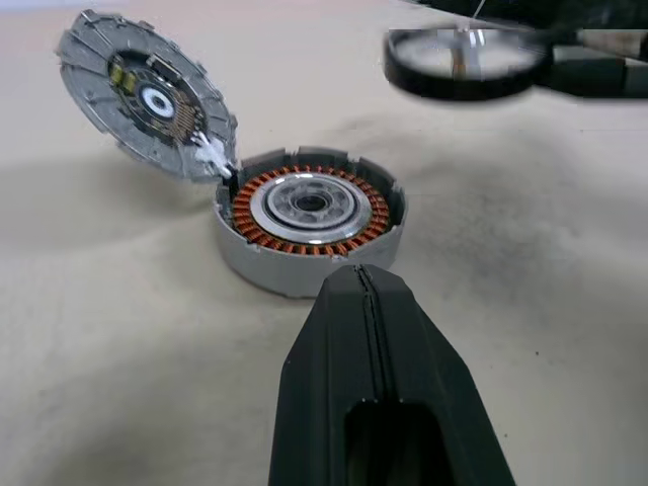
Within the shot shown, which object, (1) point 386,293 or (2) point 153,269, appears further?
(2) point 153,269

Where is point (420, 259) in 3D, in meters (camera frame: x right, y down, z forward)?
(0.049, 0.008, 0.199)

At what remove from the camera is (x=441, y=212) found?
229 millimetres

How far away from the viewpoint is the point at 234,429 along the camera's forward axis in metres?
0.13

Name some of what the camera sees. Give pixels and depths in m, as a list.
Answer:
- motor housing [309,218]: 0.181 m

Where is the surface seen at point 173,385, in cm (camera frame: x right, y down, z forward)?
(-5.3, 5.0, 14.0)

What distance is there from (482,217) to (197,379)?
0.567 feet

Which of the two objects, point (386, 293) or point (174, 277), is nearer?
point (386, 293)

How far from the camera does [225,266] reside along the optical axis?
187mm

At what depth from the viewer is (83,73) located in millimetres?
153

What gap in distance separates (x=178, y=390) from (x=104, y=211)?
0.395 ft

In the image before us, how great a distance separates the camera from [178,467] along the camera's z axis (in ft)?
0.39

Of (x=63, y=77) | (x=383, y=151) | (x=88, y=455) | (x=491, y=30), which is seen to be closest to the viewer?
(x=88, y=455)

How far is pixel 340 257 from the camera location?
0.16m

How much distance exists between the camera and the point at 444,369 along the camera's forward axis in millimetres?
64

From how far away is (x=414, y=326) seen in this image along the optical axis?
2.74 inches

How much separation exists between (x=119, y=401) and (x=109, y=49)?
144 millimetres

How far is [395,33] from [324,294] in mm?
155
